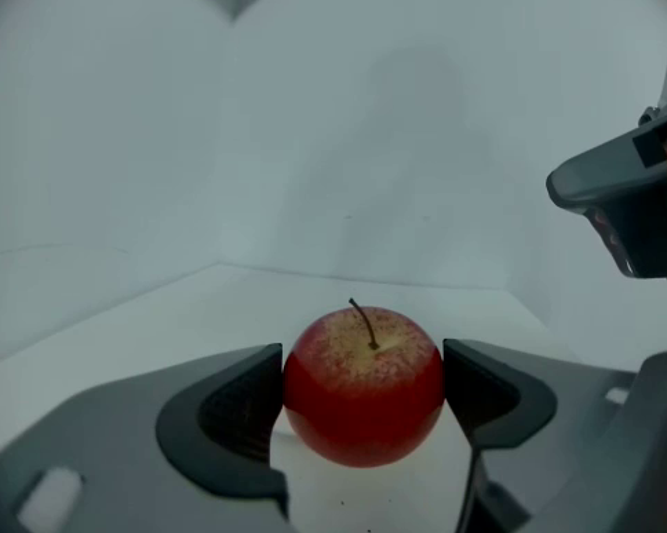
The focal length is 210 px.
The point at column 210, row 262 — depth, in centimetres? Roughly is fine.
61 centimetres.
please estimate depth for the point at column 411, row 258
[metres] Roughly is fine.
0.46 metres.
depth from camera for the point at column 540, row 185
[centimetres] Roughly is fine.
31 centimetres.
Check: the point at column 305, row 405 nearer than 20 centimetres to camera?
Yes.
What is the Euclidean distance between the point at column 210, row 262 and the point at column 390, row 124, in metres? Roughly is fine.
0.63 metres.
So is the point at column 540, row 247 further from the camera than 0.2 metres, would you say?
Yes.
